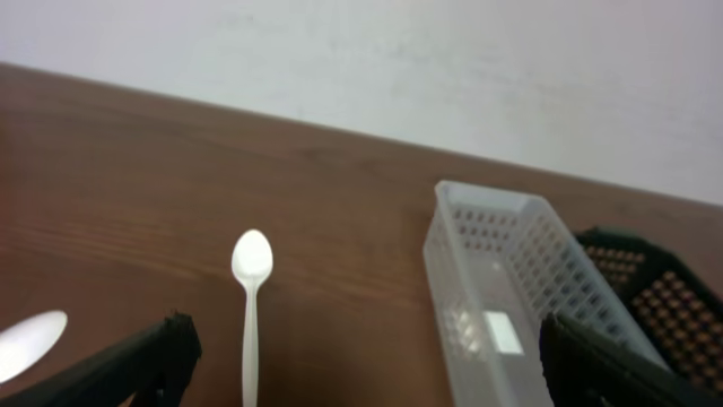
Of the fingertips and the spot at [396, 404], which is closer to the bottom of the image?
The spot at [396, 404]

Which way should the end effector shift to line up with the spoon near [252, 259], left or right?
left

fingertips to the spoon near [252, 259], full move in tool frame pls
Left: 10.7cm; down: 12.9cm; forward: 22.0cm

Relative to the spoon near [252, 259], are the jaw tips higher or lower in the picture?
Lower

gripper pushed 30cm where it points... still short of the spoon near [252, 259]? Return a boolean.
False

